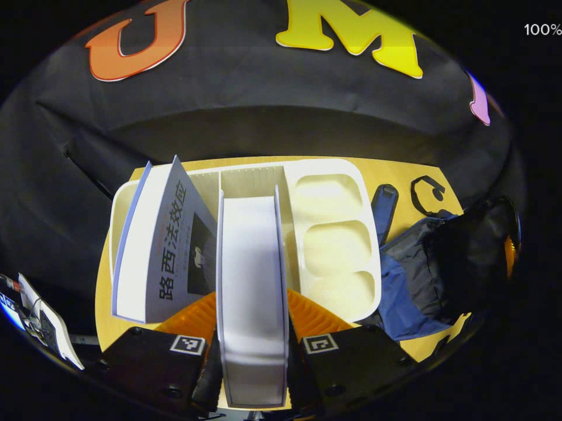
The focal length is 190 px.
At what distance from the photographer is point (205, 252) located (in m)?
0.214

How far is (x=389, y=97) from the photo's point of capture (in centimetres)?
31.1

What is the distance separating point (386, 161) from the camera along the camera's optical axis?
1.728ft

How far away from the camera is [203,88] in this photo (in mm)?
277

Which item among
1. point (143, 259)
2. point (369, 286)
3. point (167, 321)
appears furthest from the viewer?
point (369, 286)

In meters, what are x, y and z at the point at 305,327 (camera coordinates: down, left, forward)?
(0.071, -0.016, 0.082)

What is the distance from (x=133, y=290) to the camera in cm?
8.8

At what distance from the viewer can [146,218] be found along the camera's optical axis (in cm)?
12.1

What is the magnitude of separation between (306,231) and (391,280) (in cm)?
24.6

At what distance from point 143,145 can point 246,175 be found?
37.2cm

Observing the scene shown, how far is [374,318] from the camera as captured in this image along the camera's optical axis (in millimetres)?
279

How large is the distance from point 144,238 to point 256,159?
0.396 m

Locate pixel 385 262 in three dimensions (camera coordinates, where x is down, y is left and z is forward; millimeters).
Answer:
(112, -209, 316)

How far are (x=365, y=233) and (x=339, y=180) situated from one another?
0.271ft

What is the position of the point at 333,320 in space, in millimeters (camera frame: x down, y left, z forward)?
(71, -33, 89)

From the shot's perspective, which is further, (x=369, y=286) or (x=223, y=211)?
(x=369, y=286)

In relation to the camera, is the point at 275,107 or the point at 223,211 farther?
the point at 275,107

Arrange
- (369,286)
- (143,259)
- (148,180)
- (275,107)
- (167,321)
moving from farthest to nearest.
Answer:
(275,107) > (369,286) > (148,180) > (143,259) > (167,321)

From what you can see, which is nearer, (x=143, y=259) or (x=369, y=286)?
(x=143, y=259)

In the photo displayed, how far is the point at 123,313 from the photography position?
0.248 ft

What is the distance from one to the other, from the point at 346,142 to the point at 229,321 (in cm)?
50.2

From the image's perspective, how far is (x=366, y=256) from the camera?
0.213 meters

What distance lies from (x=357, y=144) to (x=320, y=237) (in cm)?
37.6
